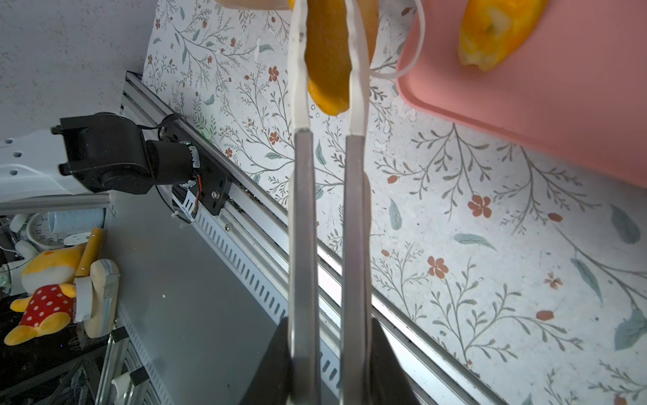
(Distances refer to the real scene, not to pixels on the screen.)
1. How far is pixel (135, 93) away from pixel (470, 134)?
0.641 metres
2. Is it more than 0.08 metres from the camera to pixel (616, 252)? Return a boolean.
true
3. Which one's nearer, pixel (135, 93) or pixel (470, 134)?
pixel (470, 134)
